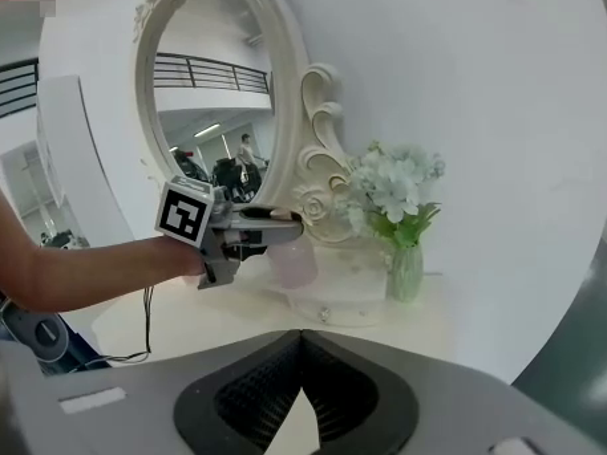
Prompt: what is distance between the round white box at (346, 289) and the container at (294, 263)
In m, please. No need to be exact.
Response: ~0.10 m

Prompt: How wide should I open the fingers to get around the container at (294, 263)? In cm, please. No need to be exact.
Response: Somewhere near 7 cm.

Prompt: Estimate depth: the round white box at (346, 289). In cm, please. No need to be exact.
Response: Roughly 32 cm from the viewpoint.

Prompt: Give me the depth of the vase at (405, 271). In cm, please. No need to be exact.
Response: The vase at (405, 271) sits about 31 cm away.

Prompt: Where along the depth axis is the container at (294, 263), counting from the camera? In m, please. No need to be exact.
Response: 0.29 m.

